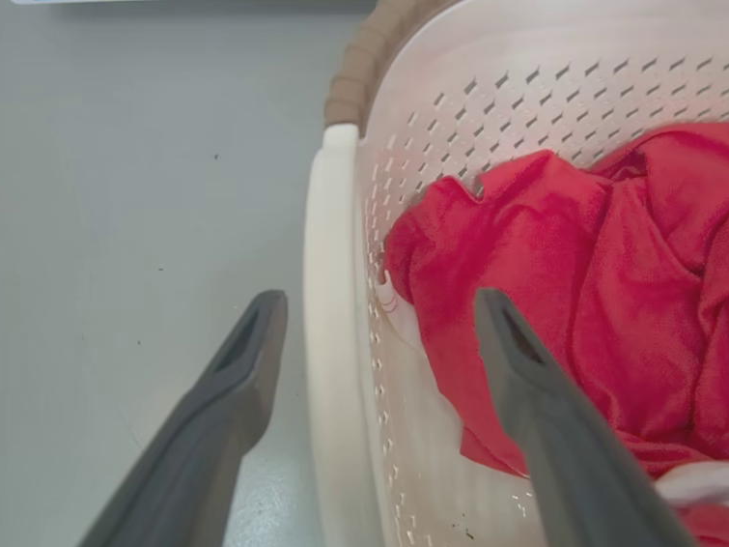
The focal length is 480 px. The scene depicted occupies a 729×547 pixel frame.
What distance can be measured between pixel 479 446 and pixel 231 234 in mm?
161

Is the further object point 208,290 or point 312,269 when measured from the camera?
point 208,290

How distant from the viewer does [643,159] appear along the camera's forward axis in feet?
0.700

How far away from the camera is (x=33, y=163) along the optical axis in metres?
0.254

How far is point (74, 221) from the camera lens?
25.0 cm

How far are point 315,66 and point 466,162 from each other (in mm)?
114

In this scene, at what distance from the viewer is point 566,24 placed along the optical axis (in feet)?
0.476

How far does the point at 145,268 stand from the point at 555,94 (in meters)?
0.212

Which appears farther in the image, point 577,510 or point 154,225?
point 154,225

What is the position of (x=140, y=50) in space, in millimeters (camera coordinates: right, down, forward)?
(-128, -127, 264)

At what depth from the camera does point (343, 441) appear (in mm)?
91

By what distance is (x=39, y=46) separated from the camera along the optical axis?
26.3cm

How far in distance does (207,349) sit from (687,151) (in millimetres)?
246

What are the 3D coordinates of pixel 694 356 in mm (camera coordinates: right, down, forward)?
(134, 34, 186)

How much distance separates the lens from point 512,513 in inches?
8.80

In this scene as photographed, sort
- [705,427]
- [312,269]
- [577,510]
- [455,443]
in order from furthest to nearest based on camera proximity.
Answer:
1. [455,443]
2. [705,427]
3. [312,269]
4. [577,510]

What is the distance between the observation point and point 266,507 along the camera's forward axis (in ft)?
0.772

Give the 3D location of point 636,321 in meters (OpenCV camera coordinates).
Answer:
(0.116, 0.021, 0.197)

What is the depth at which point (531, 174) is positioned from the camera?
0.220 metres

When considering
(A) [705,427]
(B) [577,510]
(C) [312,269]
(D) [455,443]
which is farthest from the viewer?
(D) [455,443]

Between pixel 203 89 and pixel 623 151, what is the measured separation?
22.6 cm

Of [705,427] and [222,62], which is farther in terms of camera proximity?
[222,62]

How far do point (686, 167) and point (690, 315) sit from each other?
2.55 inches
